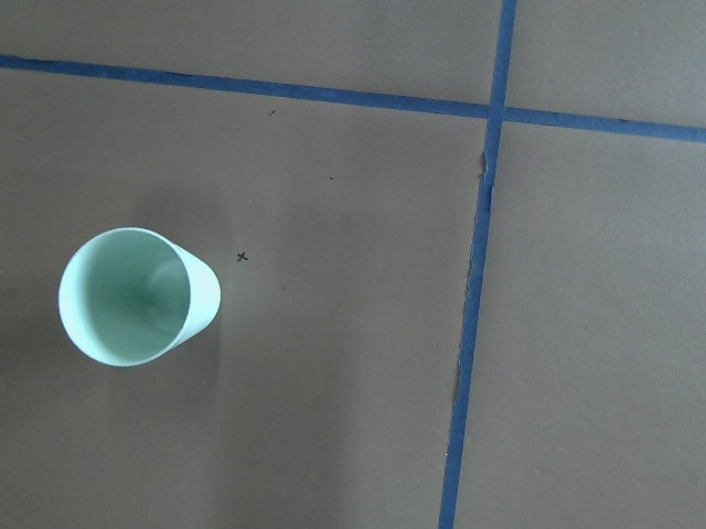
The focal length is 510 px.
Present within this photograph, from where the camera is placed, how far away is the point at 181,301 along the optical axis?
1.181 ft

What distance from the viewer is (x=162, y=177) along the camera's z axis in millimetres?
368

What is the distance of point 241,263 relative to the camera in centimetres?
36.3

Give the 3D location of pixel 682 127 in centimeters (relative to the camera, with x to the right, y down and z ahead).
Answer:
(22.7, -9.4, 35.2)

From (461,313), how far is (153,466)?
9.48 inches

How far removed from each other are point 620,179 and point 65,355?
41.0cm

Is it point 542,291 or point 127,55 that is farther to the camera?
point 127,55

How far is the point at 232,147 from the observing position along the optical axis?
367 mm

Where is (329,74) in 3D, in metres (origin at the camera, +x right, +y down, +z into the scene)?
(-0.018, -0.136, 0.366)

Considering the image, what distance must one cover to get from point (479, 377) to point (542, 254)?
9.6 centimetres

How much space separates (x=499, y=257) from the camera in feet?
1.162

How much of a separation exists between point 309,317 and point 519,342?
14.6 centimetres

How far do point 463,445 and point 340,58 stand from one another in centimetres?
28.5

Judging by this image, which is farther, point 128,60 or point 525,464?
point 128,60

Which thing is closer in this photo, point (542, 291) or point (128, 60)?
point (542, 291)

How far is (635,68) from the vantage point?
356 mm

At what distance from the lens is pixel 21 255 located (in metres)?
0.370

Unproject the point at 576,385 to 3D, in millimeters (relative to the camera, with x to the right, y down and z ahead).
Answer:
(151, 83, 347)

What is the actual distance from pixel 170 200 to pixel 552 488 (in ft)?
1.091

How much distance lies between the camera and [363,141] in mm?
363

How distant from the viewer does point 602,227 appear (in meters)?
0.352
